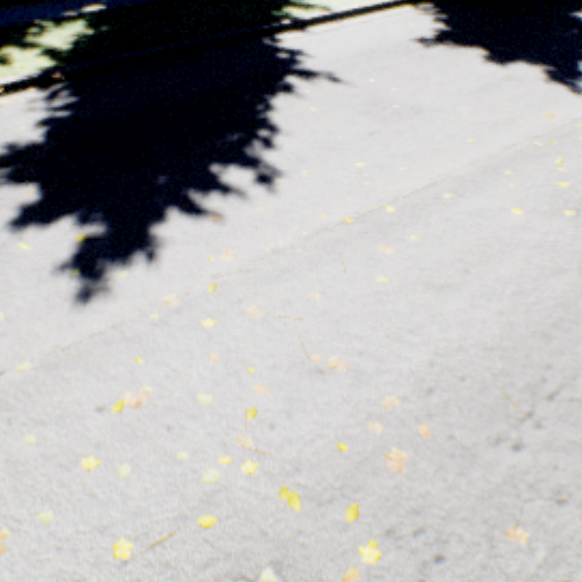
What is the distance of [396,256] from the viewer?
5412 millimetres

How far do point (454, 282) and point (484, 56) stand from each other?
526 cm

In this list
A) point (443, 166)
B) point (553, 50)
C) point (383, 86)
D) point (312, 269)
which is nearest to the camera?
point (312, 269)

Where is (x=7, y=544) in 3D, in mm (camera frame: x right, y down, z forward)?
(-1348, 1155, 3500)

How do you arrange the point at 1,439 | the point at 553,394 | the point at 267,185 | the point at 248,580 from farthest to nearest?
the point at 267,185 → the point at 553,394 → the point at 1,439 → the point at 248,580

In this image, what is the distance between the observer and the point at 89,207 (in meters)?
5.79

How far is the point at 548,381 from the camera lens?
14.7ft

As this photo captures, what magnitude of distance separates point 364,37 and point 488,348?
6.49 m

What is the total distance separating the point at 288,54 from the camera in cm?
899

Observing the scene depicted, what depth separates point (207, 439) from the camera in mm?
4015

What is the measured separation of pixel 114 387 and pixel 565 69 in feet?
24.4

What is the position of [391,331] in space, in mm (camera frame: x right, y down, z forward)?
(669, 230, 4748)

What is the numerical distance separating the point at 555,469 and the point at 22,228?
4.16 meters

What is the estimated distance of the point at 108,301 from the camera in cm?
486

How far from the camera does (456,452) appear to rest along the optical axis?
4028 mm

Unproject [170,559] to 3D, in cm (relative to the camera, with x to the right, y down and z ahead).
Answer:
(-57, 121, 348)

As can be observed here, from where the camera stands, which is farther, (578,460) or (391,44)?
(391,44)

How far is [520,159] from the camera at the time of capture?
676 cm

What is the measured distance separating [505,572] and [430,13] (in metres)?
9.41

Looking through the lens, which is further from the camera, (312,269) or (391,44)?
(391,44)

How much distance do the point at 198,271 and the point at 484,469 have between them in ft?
7.78

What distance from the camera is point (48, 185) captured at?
6048mm

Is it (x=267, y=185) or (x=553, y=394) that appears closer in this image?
(x=553, y=394)
